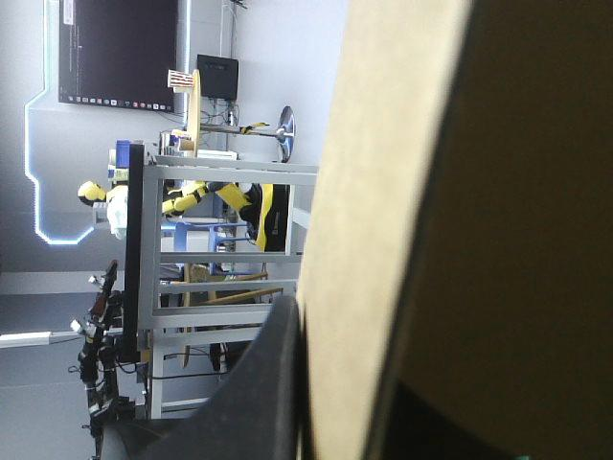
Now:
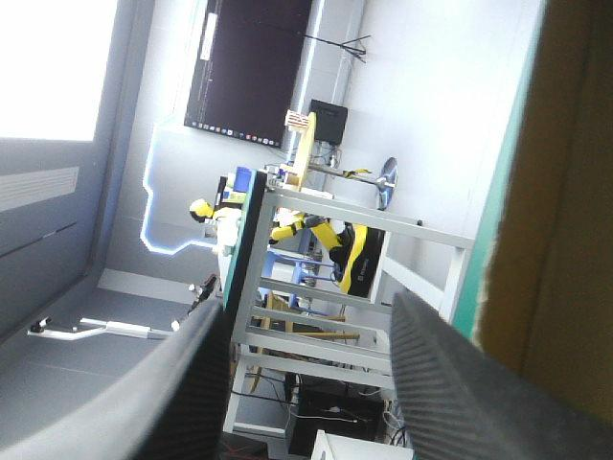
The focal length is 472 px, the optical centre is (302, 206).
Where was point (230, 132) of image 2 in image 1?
[114, 102]
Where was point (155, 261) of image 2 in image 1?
[58, 254]
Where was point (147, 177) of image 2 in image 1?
[29, 165]
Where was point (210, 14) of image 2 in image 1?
out of view
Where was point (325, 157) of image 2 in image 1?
[223, 115]
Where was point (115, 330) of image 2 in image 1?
[11, 341]
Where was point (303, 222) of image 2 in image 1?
[206, 188]
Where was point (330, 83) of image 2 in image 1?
[215, 35]
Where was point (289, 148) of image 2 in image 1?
[183, 110]
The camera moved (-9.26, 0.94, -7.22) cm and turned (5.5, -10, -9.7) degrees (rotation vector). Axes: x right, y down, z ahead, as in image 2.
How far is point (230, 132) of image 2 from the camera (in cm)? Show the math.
In image 1: (114, 102)
Lens distortion: small
Corrected for the turn = (114, 102) rotated by (-5.5, 10, 9.7) degrees = (221, 131)
Disparity in x = 221 - 230 = -9 px, too small to triangulate
Depth ≈ 641.0 cm
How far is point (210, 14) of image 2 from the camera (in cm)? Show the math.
In image 1: out of view, so can't triangulate
Depth ≈ 642.0 cm
